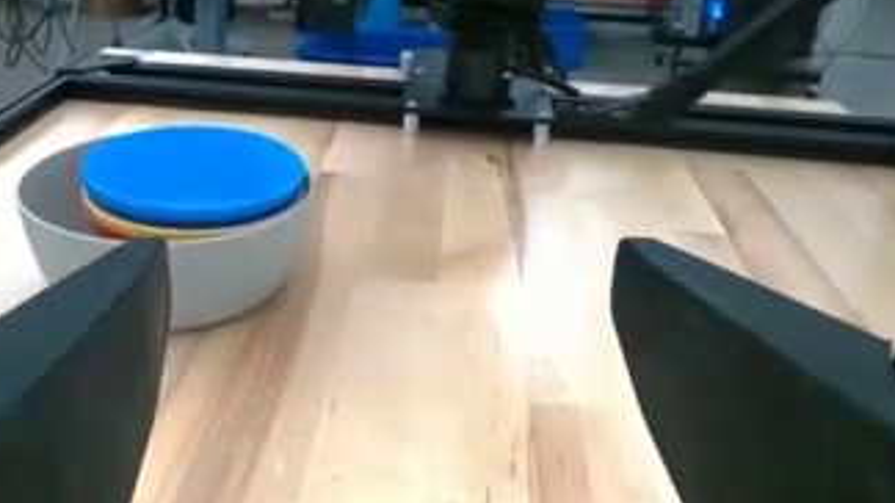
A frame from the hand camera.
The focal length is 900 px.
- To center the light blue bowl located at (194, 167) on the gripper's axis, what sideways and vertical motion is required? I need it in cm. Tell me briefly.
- Shift 8.0 centimeters left and 13.5 centimeters down.
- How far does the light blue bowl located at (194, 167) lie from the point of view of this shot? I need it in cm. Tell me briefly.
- The depth is 50.1 centimeters.
